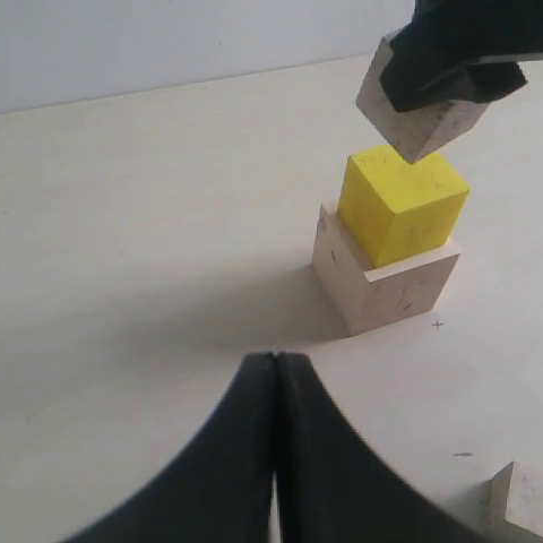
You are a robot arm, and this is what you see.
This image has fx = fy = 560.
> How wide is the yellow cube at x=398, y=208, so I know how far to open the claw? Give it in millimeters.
90
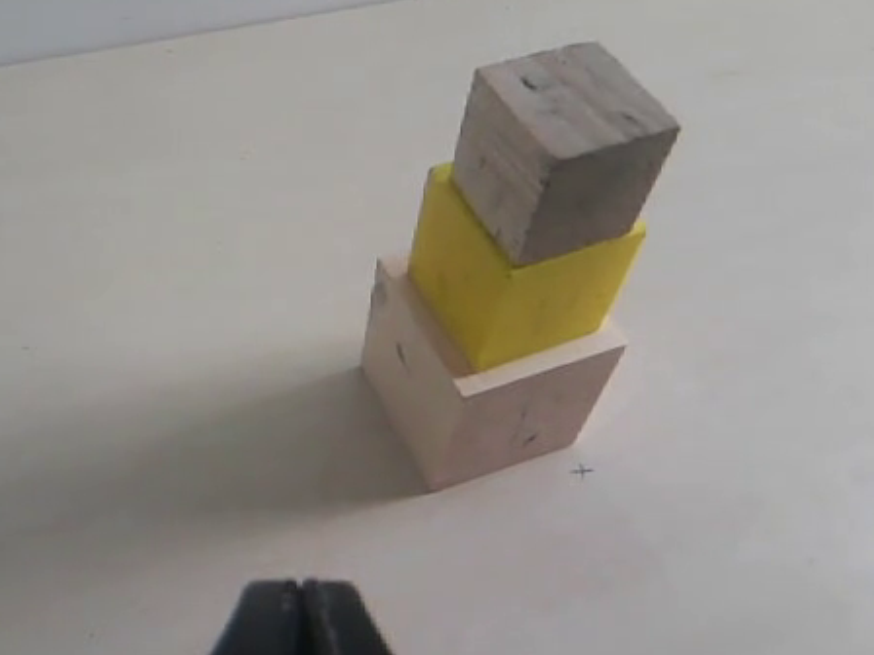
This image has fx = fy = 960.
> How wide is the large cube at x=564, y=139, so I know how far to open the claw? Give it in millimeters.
73
